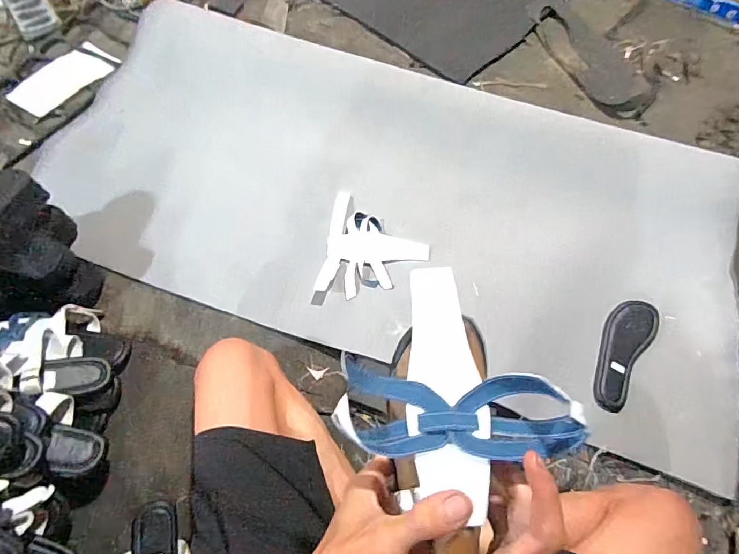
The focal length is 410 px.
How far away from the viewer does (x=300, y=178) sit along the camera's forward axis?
89.0 centimetres

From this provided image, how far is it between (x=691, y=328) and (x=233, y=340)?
827mm

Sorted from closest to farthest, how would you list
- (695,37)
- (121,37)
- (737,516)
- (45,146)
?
1. (737,516)
2. (45,146)
3. (121,37)
4. (695,37)

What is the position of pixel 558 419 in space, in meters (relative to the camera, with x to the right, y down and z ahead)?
(0.134, 0.102, 0.292)

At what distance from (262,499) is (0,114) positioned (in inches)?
40.37

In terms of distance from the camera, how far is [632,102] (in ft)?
3.593

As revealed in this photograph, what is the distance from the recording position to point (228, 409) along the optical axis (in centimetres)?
56.5

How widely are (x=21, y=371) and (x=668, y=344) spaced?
1045 millimetres

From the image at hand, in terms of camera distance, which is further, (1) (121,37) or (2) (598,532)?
(1) (121,37)

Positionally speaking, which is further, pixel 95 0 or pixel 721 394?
pixel 95 0

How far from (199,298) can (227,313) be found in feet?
0.203

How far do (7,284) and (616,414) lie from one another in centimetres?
103.4

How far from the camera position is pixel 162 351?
714 millimetres

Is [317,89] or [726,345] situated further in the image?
[317,89]

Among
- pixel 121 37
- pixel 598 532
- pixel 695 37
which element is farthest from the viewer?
pixel 695 37

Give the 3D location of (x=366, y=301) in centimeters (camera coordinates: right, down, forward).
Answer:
(-0.7, 4.7, 75.9)

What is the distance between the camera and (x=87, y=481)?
58.3 centimetres

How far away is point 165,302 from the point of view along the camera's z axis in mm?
759

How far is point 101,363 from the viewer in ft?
2.200

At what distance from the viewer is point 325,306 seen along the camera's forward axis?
29.76 inches

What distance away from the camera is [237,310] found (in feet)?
2.517

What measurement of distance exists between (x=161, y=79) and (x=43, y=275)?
21.13 inches

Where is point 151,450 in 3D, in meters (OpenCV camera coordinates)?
(-0.351, 0.279, 0.658)
